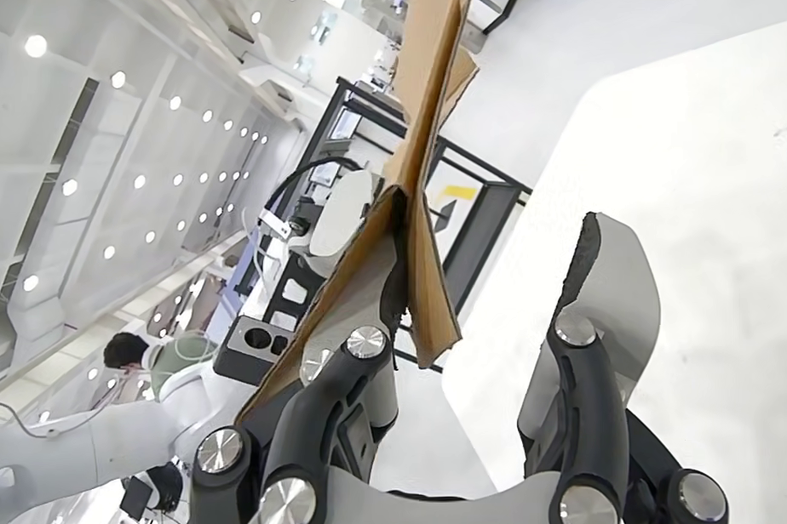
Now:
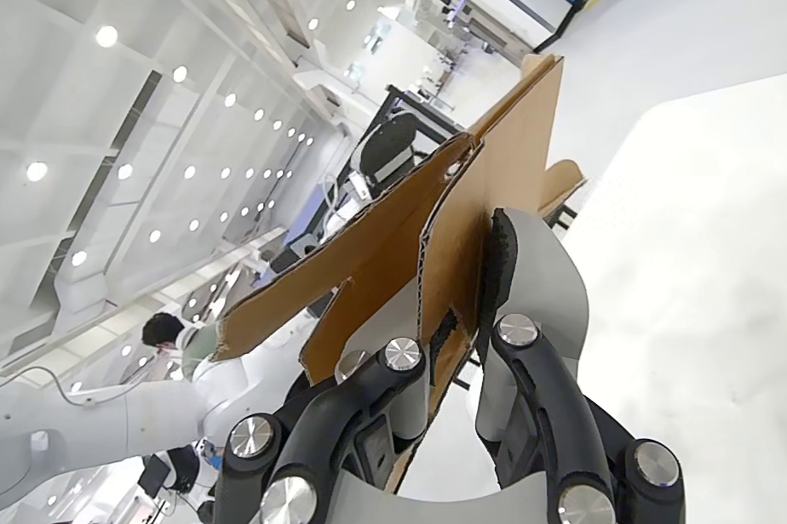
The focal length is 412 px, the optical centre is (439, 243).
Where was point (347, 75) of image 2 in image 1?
[297, 68]
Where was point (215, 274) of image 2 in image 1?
[179, 285]
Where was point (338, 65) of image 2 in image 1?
[286, 58]
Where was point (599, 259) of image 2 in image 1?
[556, 235]
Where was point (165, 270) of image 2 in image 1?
[125, 287]
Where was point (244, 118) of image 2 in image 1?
[191, 121]
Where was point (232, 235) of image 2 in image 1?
[192, 243]
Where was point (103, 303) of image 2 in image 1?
[62, 327]
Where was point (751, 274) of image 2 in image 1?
[694, 237]
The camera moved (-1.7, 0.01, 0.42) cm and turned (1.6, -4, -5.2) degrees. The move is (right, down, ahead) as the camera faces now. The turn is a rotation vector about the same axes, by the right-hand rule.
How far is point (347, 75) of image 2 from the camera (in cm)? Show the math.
Same point in image 1: (297, 68)
Lens distortion: small
With the camera's turn undone = (297, 68) rotated by (-1.6, 4, 5.2) degrees = (345, 74)
Shift in x = 345 - 347 = -2 px, too small to triangulate
Depth by eye ≈ 610.6 cm
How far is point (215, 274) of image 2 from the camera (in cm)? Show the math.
Same point in image 1: (179, 285)
Lens distortion: small
With the camera's turn undone = (179, 285) rotated by (-1.6, 4, 5.2) degrees = (214, 273)
Shift in x = 214 - 215 = -1 px, too small to triangulate
Depth by eye ≈ 621.2 cm
